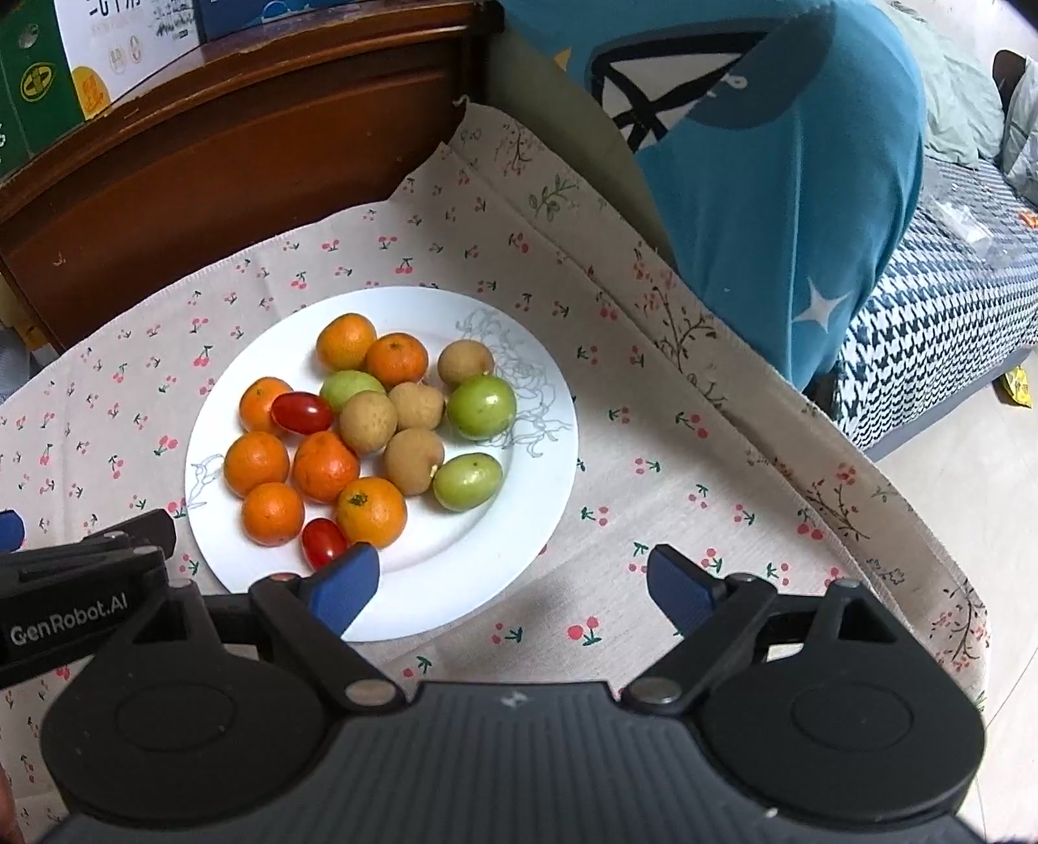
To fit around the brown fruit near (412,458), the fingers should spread 24 mm.
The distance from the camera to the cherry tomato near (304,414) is 214 mm.
